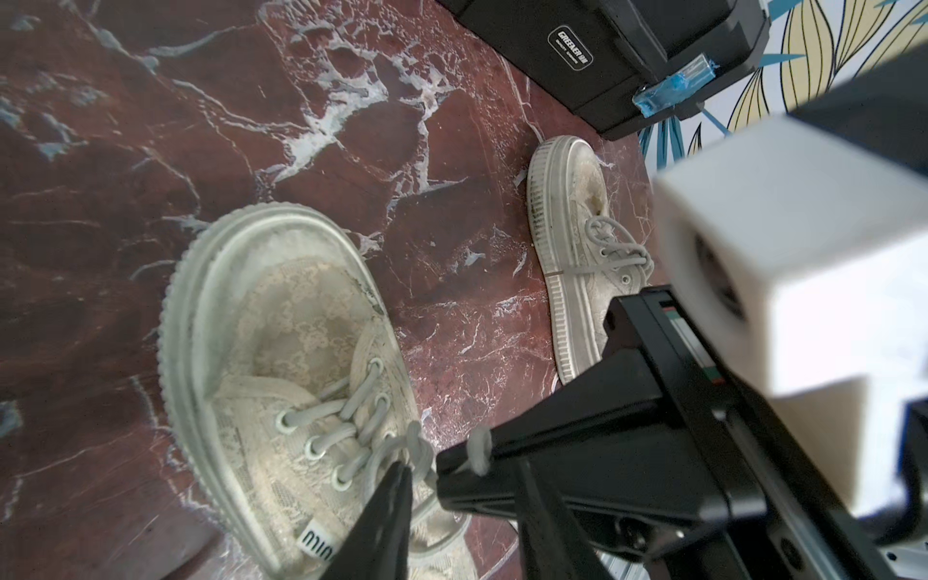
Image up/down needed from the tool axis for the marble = up
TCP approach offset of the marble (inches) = 4.7
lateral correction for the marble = left
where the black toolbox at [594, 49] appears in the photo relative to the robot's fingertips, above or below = above
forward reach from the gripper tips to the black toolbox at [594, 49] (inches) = 12.8
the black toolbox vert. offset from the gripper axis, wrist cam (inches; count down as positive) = -5.6
